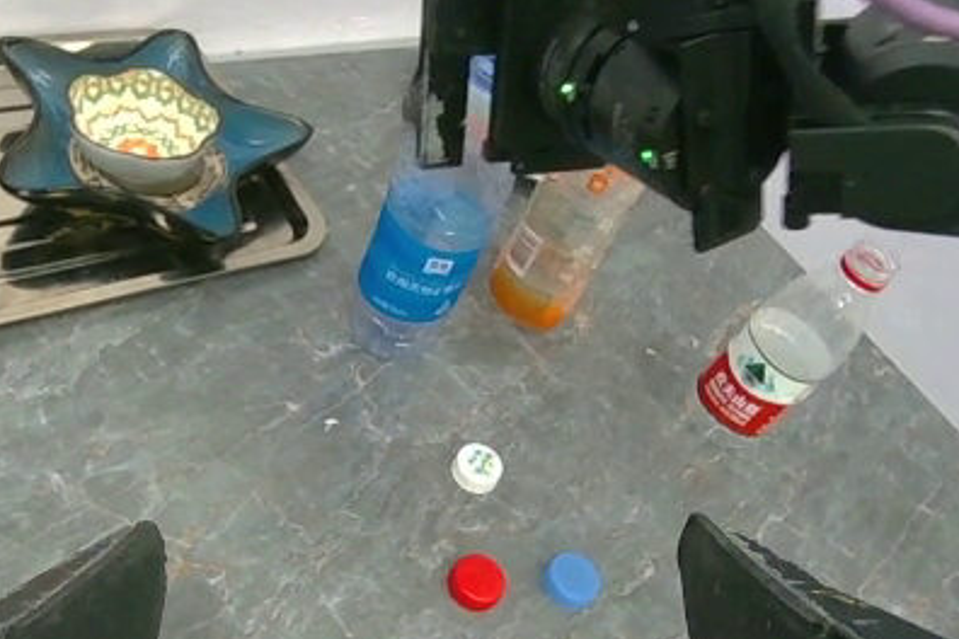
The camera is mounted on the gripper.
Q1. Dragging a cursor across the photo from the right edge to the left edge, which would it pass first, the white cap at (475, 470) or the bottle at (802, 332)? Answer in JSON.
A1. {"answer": "the bottle"}

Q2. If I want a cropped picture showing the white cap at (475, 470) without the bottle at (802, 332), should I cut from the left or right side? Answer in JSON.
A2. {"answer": "right"}

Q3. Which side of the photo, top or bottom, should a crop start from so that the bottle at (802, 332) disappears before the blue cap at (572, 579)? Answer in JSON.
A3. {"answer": "top"}

